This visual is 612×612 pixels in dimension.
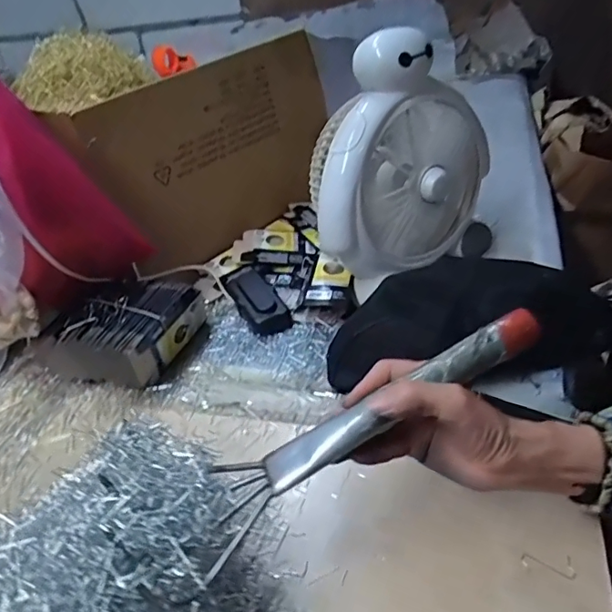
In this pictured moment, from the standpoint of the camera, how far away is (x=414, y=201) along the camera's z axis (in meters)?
0.583

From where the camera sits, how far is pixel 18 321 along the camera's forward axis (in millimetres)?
525

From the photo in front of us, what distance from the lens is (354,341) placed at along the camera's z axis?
0.513 m

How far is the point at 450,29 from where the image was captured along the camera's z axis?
139.9 cm

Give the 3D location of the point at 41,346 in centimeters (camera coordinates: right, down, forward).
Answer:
(-28.7, 4.4, 56.7)

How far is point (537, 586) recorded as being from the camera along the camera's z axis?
1.221 feet

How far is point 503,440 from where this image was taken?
341 millimetres

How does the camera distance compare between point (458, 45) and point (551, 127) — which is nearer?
point (551, 127)

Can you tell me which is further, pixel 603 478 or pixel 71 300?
pixel 71 300

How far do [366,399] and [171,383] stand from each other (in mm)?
288

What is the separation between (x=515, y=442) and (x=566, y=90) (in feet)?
6.475

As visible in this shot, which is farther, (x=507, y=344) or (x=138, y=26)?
(x=138, y=26)

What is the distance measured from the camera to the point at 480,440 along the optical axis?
341 millimetres

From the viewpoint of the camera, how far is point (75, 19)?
190.3 centimetres

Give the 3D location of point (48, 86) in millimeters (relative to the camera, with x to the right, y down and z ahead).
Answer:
(-446, -380, 905)

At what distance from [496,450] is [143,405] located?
37.2 cm

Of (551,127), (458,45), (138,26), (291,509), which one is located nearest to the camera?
(291,509)

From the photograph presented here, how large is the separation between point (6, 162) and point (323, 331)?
35.9 cm

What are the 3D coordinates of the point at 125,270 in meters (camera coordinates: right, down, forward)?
(-0.208, -0.040, 0.599)

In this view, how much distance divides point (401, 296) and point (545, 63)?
897 millimetres

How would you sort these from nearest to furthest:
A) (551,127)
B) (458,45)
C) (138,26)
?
(551,127) → (458,45) → (138,26)

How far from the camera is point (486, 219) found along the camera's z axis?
73.1 cm

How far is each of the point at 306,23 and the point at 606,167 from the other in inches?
43.51
